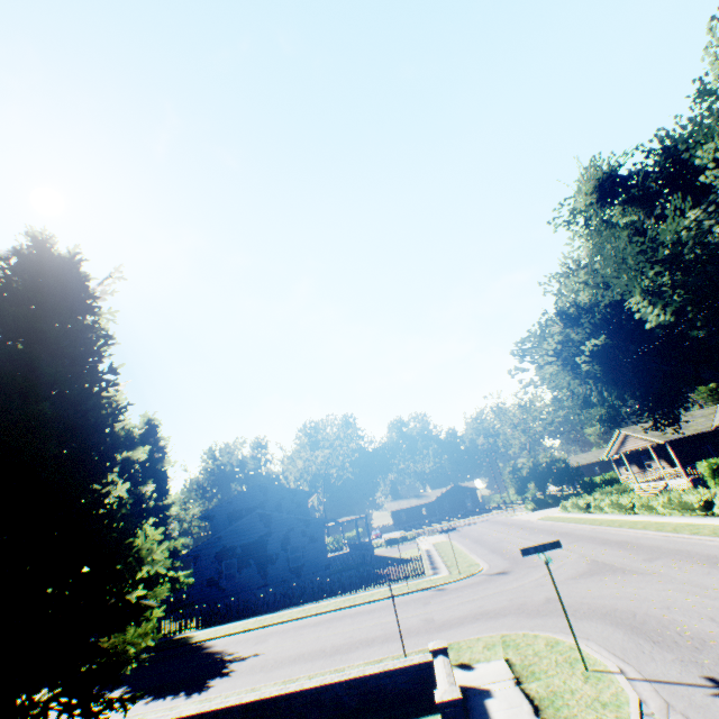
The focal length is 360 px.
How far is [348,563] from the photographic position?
37.3 m

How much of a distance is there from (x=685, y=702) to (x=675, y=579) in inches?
305

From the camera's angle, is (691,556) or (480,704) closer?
(480,704)

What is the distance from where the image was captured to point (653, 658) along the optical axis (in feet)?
25.6

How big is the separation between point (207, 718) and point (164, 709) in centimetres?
426

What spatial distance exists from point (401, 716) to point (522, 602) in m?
7.54

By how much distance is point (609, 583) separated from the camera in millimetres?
13117

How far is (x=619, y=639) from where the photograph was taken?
8.91 metres

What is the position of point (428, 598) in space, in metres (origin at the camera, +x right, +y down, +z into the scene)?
(3.32, 11.46, 17.25)

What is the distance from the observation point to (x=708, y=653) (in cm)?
750

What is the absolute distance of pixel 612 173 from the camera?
2359 centimetres

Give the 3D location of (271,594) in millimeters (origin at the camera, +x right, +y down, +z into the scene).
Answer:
(-5711, 15242, 23281)

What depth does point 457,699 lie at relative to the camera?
6.18 metres

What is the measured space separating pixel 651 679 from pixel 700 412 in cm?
4179

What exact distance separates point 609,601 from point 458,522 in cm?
5436

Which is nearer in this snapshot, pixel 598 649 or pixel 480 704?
pixel 480 704

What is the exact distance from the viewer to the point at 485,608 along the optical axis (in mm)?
13688

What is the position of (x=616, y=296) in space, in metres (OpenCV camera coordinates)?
(13.87, -3.43, 19.42)

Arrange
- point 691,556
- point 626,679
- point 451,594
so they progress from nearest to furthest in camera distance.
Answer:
point 626,679, point 691,556, point 451,594

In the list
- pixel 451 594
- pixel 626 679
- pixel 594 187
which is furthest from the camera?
pixel 594 187

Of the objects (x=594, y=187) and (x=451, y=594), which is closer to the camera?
(x=451, y=594)

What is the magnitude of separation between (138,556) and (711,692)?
13275mm

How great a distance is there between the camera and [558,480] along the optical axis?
2018 inches
